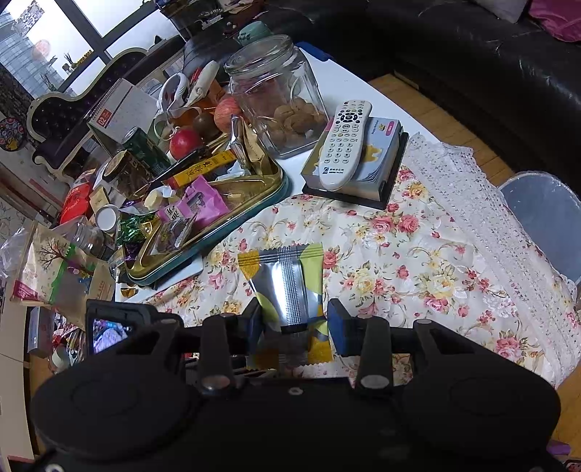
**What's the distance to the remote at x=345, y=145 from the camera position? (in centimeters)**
32.1

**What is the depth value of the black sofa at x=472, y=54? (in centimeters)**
45.3

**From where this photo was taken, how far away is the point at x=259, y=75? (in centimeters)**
31.7

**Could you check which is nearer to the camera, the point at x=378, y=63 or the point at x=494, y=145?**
point at x=494, y=145

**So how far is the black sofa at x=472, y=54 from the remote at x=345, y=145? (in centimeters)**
52.9

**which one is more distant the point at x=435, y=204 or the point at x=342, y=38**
point at x=342, y=38

